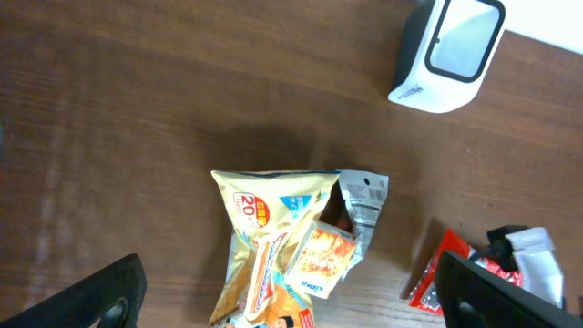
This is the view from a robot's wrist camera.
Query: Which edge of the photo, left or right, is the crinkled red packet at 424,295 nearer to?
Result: right
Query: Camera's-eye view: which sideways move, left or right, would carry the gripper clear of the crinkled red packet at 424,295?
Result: left
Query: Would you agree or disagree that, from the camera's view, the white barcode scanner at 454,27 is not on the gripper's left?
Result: agree
